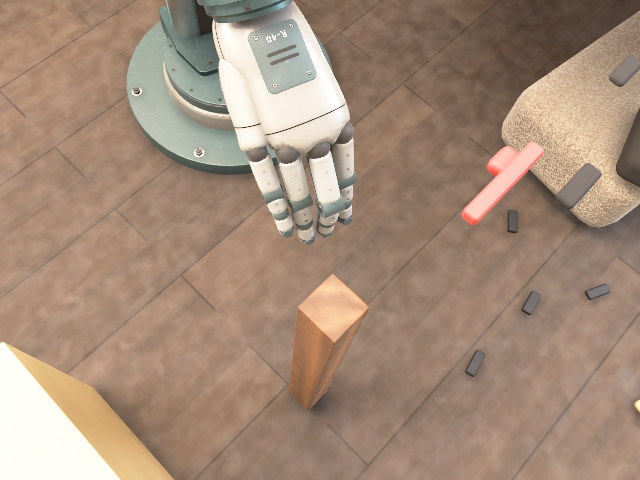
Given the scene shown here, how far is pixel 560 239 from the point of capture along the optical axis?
147.3cm

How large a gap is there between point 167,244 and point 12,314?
371 mm

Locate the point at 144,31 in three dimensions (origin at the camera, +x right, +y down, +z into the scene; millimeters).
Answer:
(-491, -583, 1638)

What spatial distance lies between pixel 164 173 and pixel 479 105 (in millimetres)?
867

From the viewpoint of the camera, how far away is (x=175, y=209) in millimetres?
1437

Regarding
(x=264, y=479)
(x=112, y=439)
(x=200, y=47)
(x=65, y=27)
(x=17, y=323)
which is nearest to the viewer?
(x=112, y=439)

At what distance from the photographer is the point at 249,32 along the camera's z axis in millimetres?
362

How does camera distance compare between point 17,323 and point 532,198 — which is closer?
point 17,323

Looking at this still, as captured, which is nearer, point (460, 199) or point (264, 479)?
point (264, 479)

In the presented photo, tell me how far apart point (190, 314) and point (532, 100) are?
94.4 cm

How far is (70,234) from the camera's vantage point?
54.91 inches

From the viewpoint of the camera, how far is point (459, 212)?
1.48 m

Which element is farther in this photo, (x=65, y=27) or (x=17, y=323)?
(x=65, y=27)

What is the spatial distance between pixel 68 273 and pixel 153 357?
11.35 inches

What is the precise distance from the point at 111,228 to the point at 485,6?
1252 millimetres

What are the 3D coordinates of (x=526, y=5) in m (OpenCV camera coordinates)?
(0.623, -0.708, 1.767)

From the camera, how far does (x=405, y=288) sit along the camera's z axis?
1.40 metres

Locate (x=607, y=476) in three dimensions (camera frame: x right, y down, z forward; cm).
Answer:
(62.0, 51.0, 126.2)

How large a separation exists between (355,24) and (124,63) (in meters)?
0.66

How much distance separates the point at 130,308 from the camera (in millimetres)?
1336

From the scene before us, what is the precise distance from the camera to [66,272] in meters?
1.36

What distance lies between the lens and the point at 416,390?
1.31 m

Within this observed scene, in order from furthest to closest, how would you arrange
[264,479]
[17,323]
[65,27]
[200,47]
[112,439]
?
1. [65,27]
2. [200,47]
3. [17,323]
4. [264,479]
5. [112,439]
